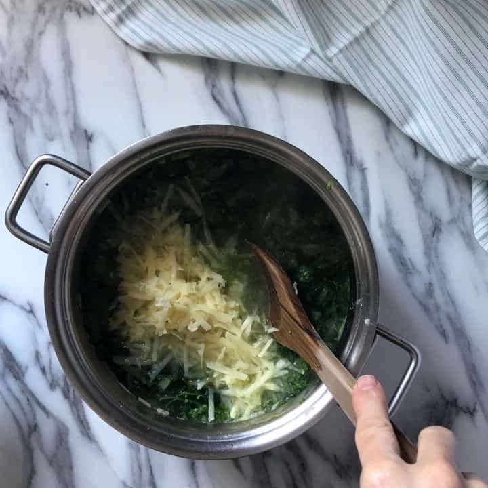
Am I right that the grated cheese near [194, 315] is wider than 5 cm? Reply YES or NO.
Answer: YES
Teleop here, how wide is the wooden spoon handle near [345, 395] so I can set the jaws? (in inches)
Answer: Somewhere near 0.7 in.
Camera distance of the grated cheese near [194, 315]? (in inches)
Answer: It's 28.0 in away.
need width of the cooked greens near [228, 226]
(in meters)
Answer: I'd say 0.202 m.
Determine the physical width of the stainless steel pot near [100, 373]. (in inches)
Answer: I'd put it at 9.1 in.
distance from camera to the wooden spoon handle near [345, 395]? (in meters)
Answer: Maybe 0.618 m.
